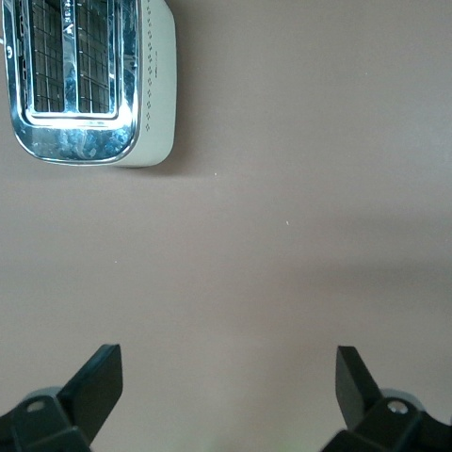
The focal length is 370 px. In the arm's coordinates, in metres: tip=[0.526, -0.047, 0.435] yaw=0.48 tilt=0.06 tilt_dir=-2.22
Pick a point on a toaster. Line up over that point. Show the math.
Toaster: at (92, 66)
Spot straight below the gripper: (260, 237)
Error right in the image ≈ -0.196 m
Error up in the image ≈ 0.232 m
Image right, in the arm's axes = (cos(yaw), sin(yaw)) = (cos(0.48), sin(0.48)) = (0.887, 0.462)
Image up, in the arm's axes = (-sin(yaw), cos(yaw)) = (-0.462, 0.887)
Move = error right * image right + error up * image up = -0.196 * (0.887, 0.462) + 0.232 * (-0.462, 0.887) = (-0.281, 0.115) m
Goal = tip + move = (0.526, -0.047) + (-0.281, 0.115) = (0.245, 0.068) m
Distance to move = sqrt((-0.281)^2 + 0.115^2) = 0.304 m
Lined up before the move (within 0.02 m)? 0.304 >= 0.02, so no
